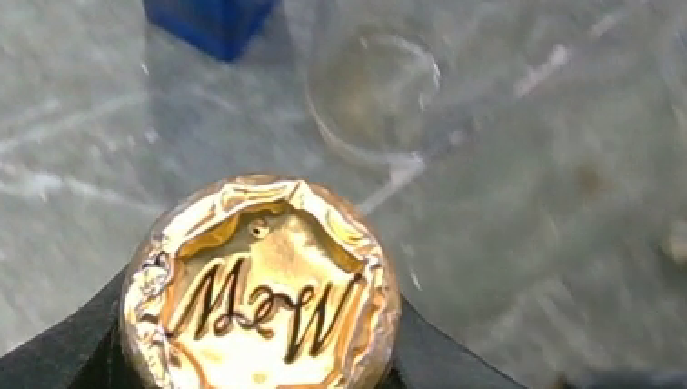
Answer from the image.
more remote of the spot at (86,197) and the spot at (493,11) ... spot at (493,11)
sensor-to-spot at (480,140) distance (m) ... 0.440
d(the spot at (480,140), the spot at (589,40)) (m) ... 0.095
